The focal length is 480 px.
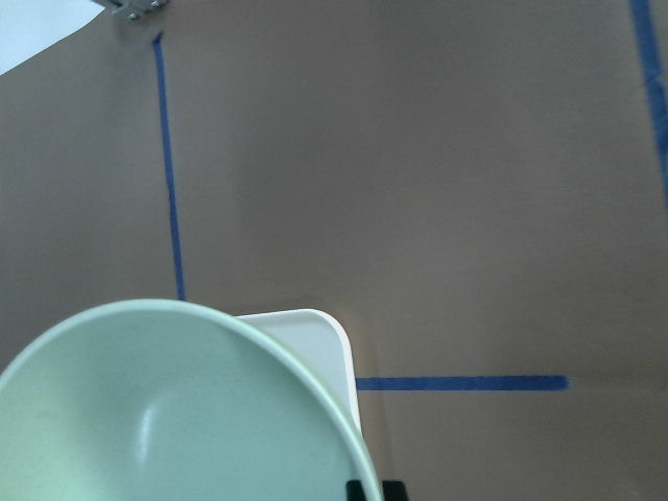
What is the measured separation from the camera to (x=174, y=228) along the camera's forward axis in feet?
1.546

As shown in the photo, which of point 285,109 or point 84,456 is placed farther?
point 285,109

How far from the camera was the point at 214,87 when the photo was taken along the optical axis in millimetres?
451

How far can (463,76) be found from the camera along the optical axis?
0.338m

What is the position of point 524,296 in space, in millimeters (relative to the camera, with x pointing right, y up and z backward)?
(124, -31, -315)

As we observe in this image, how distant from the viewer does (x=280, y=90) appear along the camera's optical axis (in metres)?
0.414

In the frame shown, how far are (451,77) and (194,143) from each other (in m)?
0.249

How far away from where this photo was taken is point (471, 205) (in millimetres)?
333

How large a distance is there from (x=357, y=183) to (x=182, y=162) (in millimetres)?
193

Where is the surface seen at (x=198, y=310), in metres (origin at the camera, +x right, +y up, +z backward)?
(-0.051, -0.023, -0.182)

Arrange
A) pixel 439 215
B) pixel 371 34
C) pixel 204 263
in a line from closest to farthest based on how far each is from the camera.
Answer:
pixel 439 215 → pixel 371 34 → pixel 204 263

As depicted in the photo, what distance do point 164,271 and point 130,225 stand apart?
2.72 inches

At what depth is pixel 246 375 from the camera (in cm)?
18.7

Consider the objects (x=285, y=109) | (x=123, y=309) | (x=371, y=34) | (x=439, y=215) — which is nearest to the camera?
(x=123, y=309)

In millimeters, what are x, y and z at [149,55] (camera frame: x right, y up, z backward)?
(-190, 198, -495)

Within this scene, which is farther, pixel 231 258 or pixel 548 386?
pixel 231 258

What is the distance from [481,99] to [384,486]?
25.7 cm

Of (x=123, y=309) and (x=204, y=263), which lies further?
(x=204, y=263)

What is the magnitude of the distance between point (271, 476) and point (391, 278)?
20.3cm

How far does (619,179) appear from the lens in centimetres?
29.0

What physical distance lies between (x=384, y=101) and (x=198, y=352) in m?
0.253

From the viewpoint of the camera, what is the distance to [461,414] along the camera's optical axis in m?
0.333

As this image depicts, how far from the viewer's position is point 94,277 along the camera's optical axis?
0.531 m
